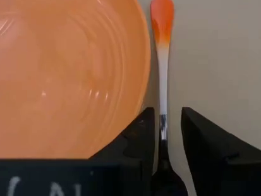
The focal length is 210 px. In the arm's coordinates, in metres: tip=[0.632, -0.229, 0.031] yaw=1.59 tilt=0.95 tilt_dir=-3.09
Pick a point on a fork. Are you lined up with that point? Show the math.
Fork: at (162, 63)
Going straight down, the gripper lands at: (167, 128)
Error right in the image ≈ -0.001 m
Error up in the image ≈ 0.041 m
Image right, in the arm's axes = (cos(yaw), sin(yaw)) = (cos(1.59), sin(1.59)) = (-0.019, 1.000)
Image up, in the arm's axes = (-sin(yaw), cos(yaw)) = (-1.000, -0.019)
Move = error right × image right + error up × image up = -0.001 × (-0.019, 1.000) + 0.041 × (-1.000, -0.019) = (-0.041, -0.002) m
Target = tip + move = (0.632, -0.229) + (-0.041, -0.002) = (0.591, -0.231) m
Distance to move = √((-0.041)² + (-0.002)²) = 0.041 m
Lined up (within 0.02 m)? 0.041 ≥ 0.02, so no
